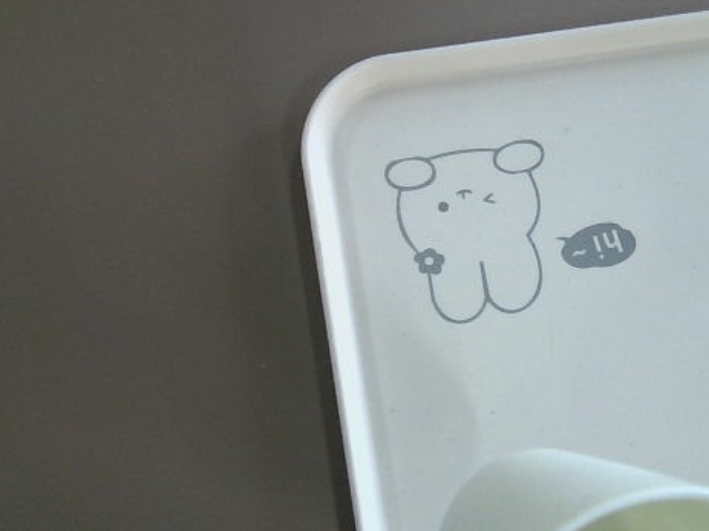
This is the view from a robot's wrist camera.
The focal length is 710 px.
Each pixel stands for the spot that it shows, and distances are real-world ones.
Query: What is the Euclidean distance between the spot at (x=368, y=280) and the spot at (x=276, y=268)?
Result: The distance is about 0.033 m.
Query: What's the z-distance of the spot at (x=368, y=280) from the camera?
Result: Close to 0.258 m.
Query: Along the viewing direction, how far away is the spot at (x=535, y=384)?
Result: I'd say 0.256 m.
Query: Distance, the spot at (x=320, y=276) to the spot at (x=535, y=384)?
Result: Somewhere around 0.087 m.
